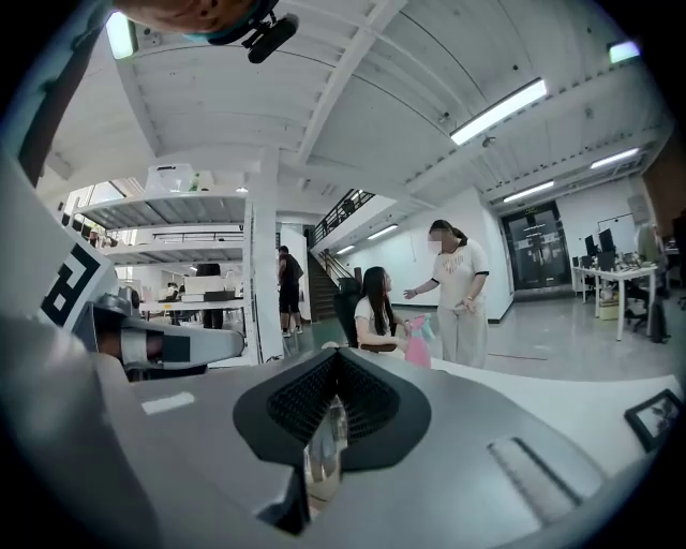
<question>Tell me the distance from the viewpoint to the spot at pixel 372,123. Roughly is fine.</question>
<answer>Around 1.4 m</answer>
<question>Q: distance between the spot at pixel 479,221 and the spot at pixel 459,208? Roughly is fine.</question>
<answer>Around 0.5 m</answer>
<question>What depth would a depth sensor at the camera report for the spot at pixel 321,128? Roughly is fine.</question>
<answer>Around 1.3 m</answer>
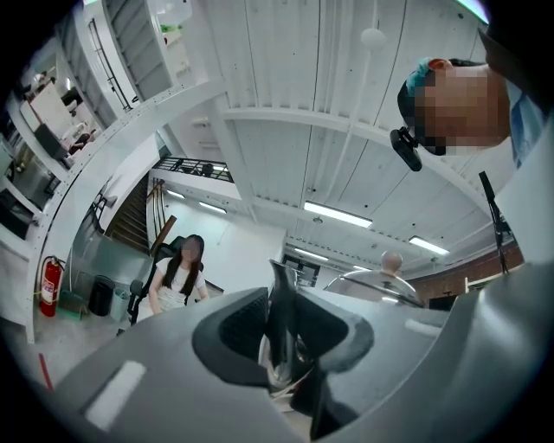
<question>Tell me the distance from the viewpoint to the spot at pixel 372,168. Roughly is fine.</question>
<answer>Around 1.5 m</answer>
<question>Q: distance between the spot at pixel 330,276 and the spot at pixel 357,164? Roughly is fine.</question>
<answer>Around 4.6 m</answer>
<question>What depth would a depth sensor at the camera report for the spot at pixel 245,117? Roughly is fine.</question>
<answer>Around 1.3 m</answer>
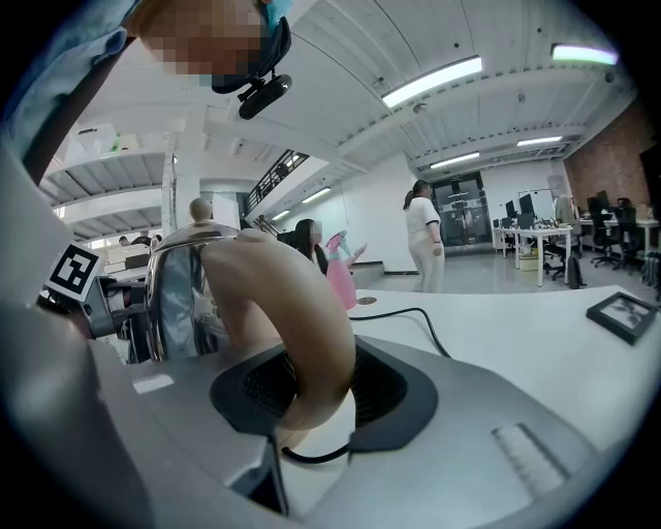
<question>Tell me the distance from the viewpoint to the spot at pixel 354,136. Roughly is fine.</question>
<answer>Around 2.3 m</answer>
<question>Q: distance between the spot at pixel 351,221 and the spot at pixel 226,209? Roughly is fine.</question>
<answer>Around 3.0 m</answer>
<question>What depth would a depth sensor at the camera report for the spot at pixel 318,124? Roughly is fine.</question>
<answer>Around 1.9 m</answer>
